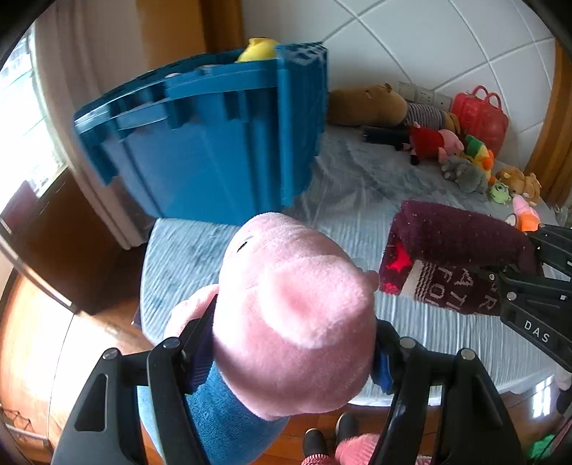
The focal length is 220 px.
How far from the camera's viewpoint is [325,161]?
549 mm

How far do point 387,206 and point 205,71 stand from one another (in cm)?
41.1

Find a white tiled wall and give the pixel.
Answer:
(433,42)

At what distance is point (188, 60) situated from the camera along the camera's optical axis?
0.469 metres

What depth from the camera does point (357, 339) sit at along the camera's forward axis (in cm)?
7.3

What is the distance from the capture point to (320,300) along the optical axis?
78 millimetres

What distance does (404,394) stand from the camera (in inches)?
1.83

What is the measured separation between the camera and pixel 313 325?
0.072 m

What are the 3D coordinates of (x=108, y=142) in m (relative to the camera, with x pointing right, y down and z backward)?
(-0.310, -0.161, -0.276)

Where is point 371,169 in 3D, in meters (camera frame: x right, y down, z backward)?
(0.216, -0.160, -0.525)

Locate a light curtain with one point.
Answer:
(80, 60)

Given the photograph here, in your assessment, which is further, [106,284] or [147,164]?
[106,284]

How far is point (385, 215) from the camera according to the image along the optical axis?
16.58 inches

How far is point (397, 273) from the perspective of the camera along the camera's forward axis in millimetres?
148

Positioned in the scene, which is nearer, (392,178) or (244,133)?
(244,133)

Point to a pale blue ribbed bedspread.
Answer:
(361, 184)

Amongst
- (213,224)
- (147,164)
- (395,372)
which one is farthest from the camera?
(213,224)

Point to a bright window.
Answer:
[15, 133]

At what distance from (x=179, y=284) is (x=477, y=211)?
70.2cm

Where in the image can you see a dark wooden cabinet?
(66, 242)

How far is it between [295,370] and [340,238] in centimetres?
33.7

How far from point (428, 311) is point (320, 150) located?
0.478m
